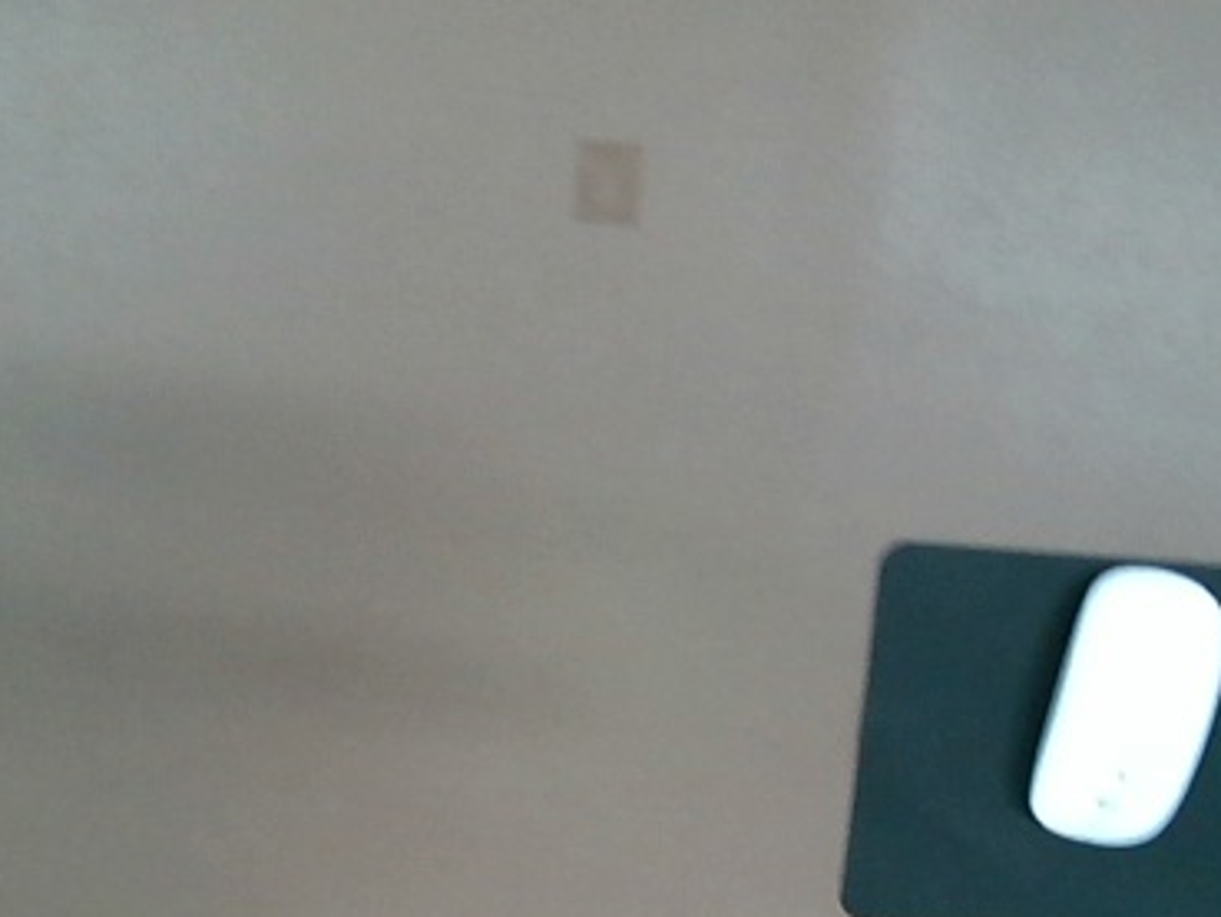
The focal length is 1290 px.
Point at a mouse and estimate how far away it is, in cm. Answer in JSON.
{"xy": [1126, 703], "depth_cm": 50.1}
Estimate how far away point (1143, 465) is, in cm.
49.5
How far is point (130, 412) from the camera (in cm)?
50.3
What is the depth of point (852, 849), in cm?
53.6
